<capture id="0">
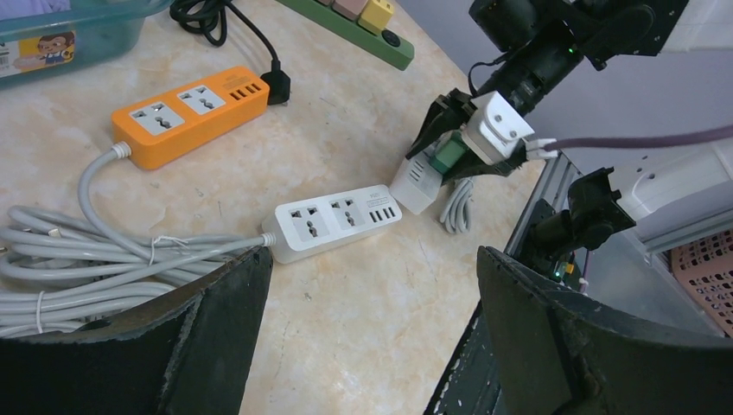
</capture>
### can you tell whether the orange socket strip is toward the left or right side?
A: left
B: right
A: left

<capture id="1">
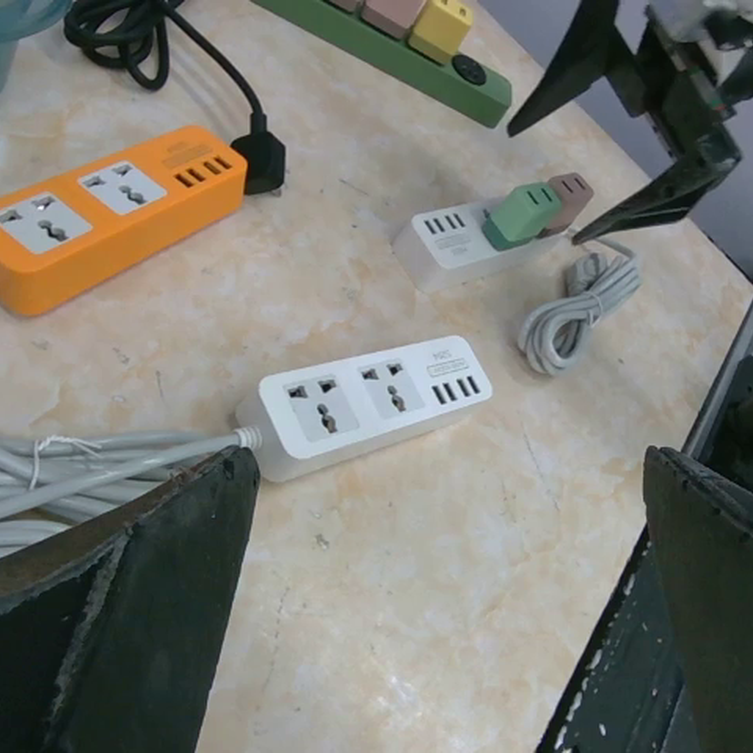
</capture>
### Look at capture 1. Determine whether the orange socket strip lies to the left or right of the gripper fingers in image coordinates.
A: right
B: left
B: left

